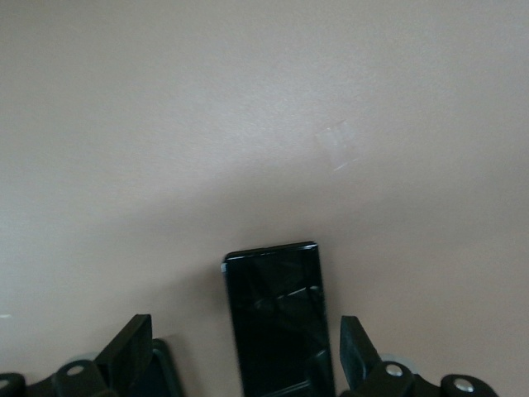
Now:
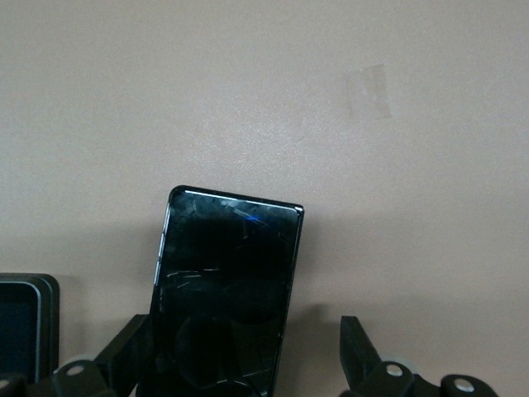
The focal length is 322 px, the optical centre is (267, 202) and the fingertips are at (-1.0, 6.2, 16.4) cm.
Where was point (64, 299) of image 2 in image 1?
[175, 353]
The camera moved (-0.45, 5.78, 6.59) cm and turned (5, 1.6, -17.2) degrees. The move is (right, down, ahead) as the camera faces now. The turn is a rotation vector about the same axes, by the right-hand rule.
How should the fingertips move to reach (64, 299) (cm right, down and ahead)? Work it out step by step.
Same point in image 1: (175, 353)
Lens distortion: small
With the camera's turn undone = (175, 353) rotated by (-5, -1.6, 17.2) degrees = (114, 352)
Disparity in y = 352 - 299 = 53 px
Pixels from centre = 352 - 202 = 150 px
Depth = (focal length · move down - pixels from centre · move ahead) / disparity = (322 · 5.78 - 150 · 6.59) / 53 = (1861.16 - 988.5) / 53 = 872.66 / 53 = 16.5 cm
Right of the camera ≈ -10.6 cm
Down from the camera ≈ 5.1 cm
From the fingertips = (right, down, depth) - fingertips = (-10.6, 5.1, 16.5) - (-1.0, 6.2, 16.4) = (-9.6, -1.1, 0.1) cm
Between the fingers? no
